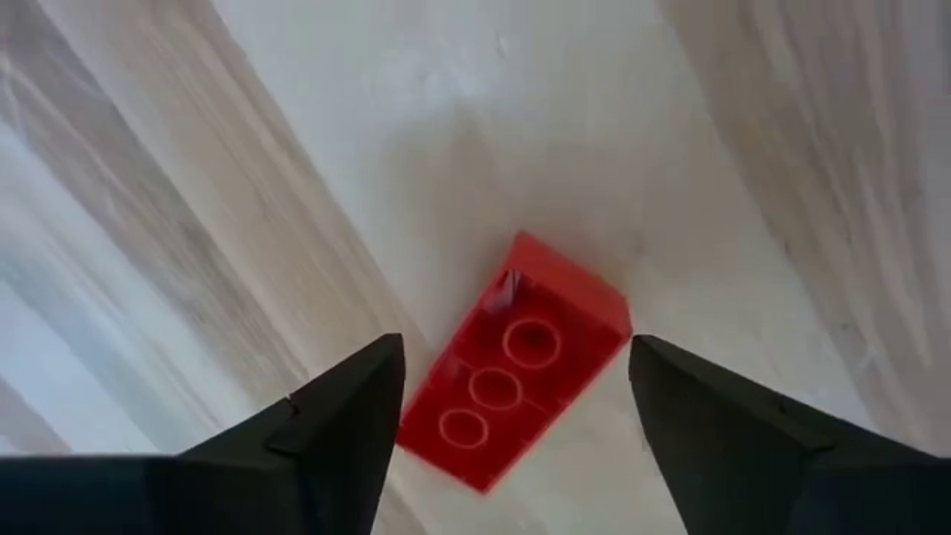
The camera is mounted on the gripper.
Query: I'd like the distance from the camera to the small red three-stud plastic brick at 513,381. Give it in inches.
Result: roughly 4.4in
